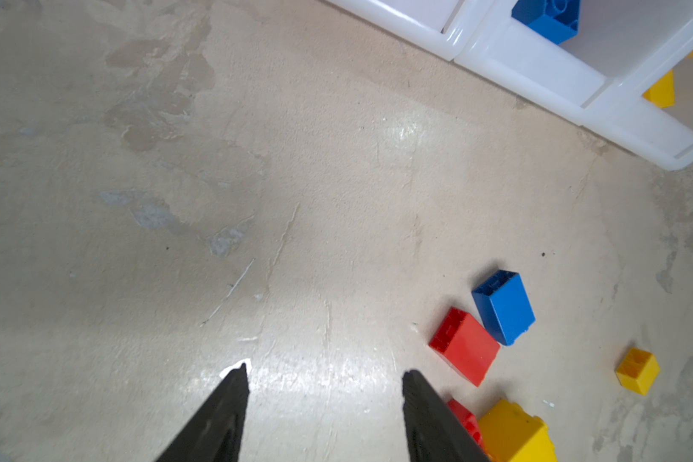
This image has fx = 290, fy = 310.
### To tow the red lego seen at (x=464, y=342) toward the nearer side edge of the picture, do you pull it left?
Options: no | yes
no

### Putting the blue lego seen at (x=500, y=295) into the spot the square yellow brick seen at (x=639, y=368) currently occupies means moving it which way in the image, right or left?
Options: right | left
right

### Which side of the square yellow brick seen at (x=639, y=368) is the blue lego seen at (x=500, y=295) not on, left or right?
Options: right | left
right

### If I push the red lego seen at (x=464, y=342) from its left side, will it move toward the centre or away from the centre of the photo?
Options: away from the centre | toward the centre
away from the centre

